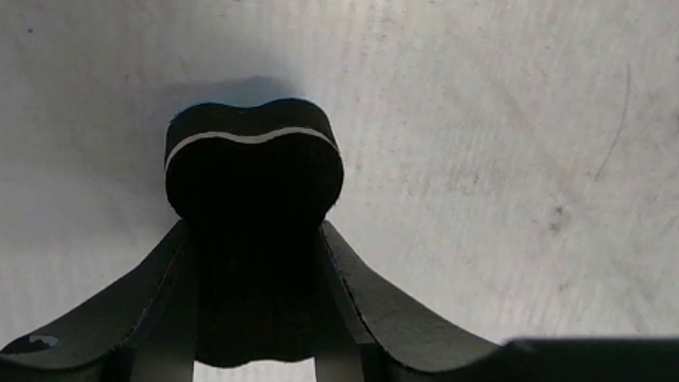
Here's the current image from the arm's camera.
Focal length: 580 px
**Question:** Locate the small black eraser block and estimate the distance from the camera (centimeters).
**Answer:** (253, 166), 12.7 cm

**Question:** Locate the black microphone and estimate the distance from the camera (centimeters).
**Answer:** Can't see any black microphone

